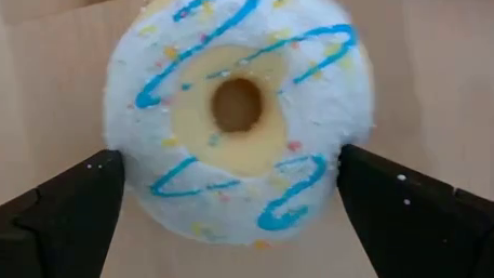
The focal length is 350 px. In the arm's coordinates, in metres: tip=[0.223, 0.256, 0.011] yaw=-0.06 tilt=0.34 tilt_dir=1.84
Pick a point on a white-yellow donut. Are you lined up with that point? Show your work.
White-yellow donut: pixel (240, 113)
Spot straight below the gripper: (230, 157)
Error right in the image ≈ 0.003 m
Error up in the image ≈ 0.013 m
Image right, in the arm's axes = (cos(yaw), sin(yaw)) = (cos(-0.06), sin(-0.06)) = (0.998, -0.060)
Image up, in the arm's axes = (-sin(yaw), cos(yaw)) = (0.060, 0.998)
Move = error right × image right + error up × image up = 0.003 × (0.998, -0.060) + 0.013 × (0.060, 0.998) = (0.004, 0.013) m
Target = tip + move = (0.223, 0.256) + (0.004, 0.013) = (0.227, 0.269) m
Length of the move = √(0.004² + 0.013²) = 0.014 m
Lined up (within 0.02 m)? 0.014 < 0.02, so yes
